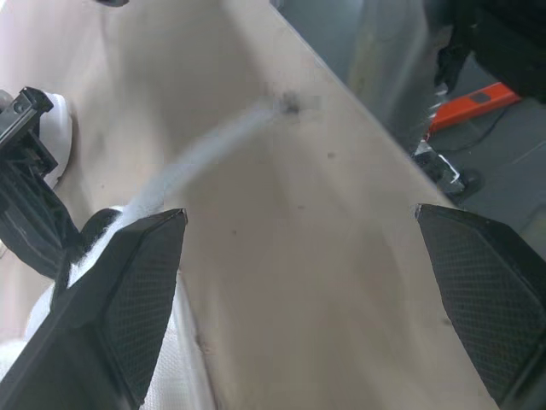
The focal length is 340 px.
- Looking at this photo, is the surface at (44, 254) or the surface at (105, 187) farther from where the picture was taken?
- the surface at (105, 187)
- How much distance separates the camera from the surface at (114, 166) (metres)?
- 0.252 metres
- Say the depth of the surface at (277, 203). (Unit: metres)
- 0.155 metres
